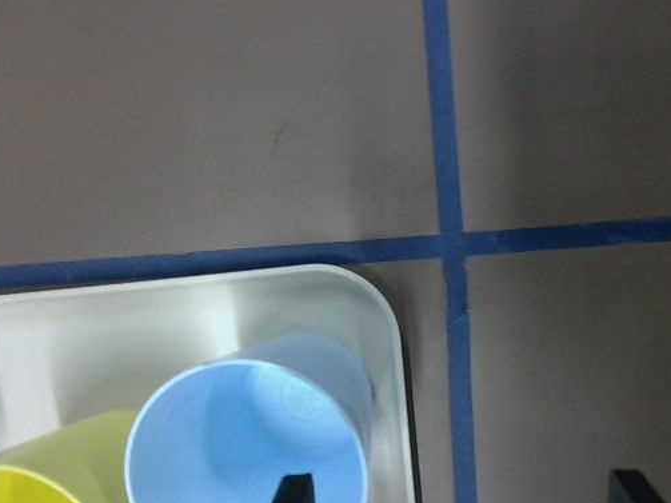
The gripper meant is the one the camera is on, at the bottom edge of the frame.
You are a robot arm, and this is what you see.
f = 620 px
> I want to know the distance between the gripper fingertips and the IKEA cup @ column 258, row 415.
Around 0.135 m to the IKEA cup @ column 258, row 415.
